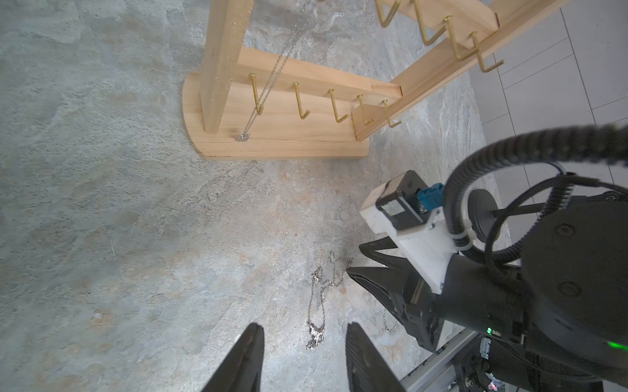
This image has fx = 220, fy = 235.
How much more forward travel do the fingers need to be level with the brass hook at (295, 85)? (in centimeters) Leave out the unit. 14.9
